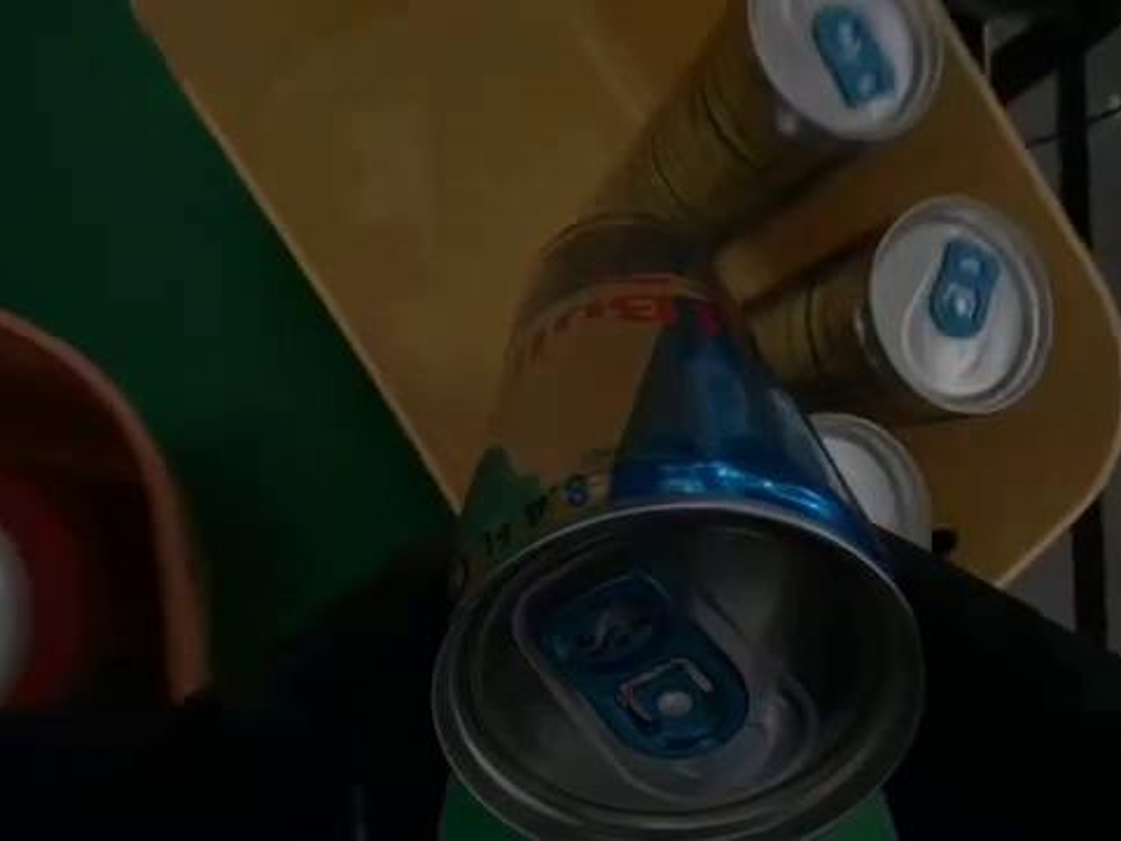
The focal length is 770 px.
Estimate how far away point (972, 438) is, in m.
0.222
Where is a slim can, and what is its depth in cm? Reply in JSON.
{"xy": [902, 335], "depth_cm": 17.9}
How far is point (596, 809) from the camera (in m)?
0.090
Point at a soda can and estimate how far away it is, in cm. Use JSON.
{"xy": [680, 669], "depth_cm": 8.2}
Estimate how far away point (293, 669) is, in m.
0.066
